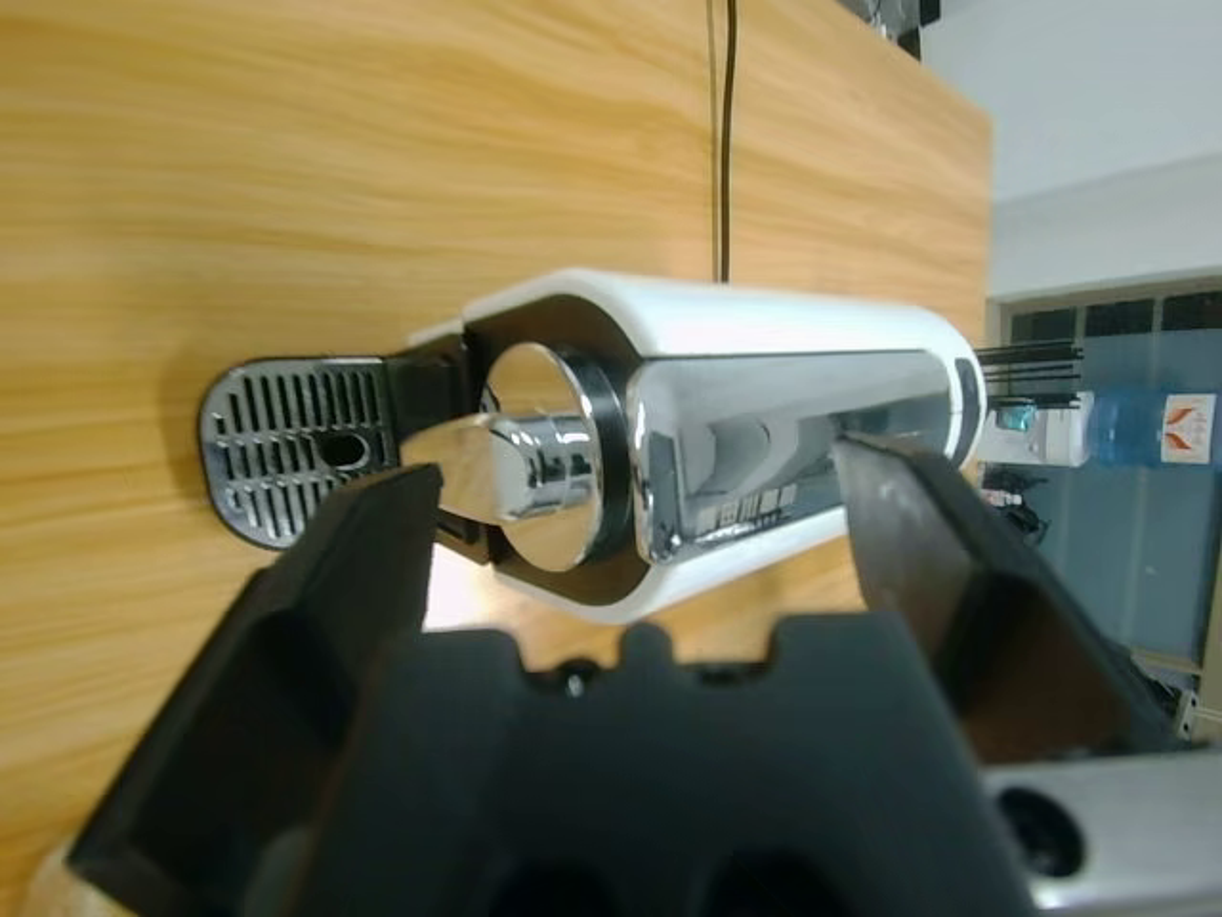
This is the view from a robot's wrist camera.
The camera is 308mm above the table.
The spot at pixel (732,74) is 0mm above the table.
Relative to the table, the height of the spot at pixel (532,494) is 185mm.
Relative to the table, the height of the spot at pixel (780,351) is 210mm.
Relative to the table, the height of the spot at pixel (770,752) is 283mm.
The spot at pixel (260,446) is 25mm above the table.
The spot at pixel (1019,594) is 287mm above the table.
